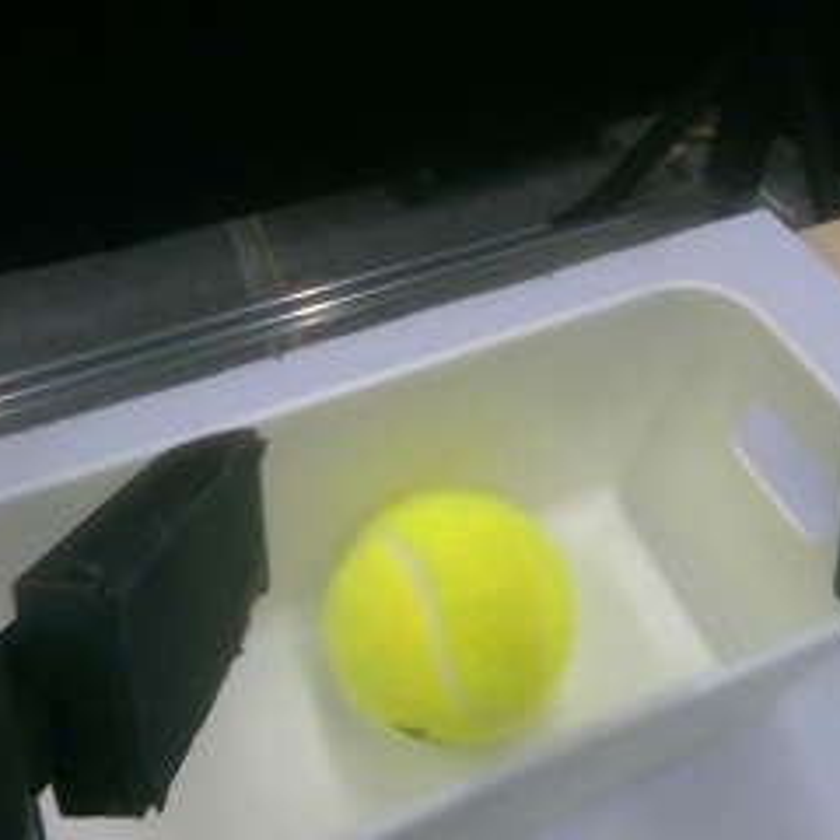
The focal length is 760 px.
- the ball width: 6.7 centimeters
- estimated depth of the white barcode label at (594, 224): No white barcode label in this image
